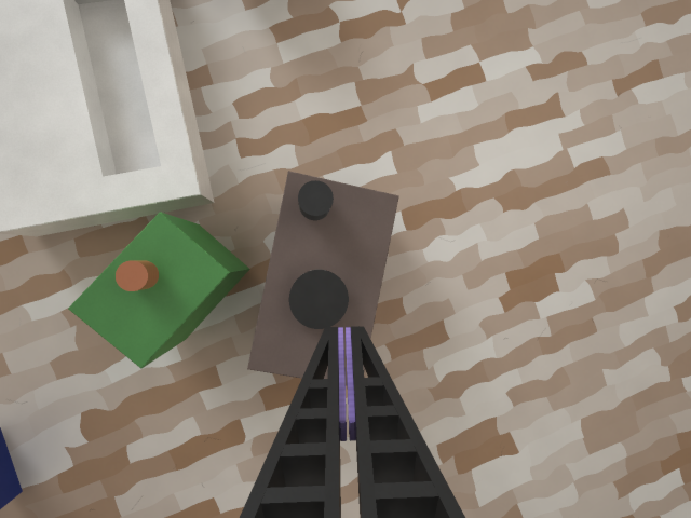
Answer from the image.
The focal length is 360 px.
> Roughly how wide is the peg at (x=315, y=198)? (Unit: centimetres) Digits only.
1.6
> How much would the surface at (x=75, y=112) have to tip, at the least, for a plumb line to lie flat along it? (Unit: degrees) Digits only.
90
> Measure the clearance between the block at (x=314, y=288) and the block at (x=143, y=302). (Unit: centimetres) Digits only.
1.8
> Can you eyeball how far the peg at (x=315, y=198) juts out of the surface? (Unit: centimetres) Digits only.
2.1
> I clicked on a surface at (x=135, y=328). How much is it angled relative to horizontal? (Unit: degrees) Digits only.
0
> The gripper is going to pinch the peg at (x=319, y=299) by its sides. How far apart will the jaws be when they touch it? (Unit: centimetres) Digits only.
3.0
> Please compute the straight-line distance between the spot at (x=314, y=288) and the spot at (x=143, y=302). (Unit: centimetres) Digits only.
8.4
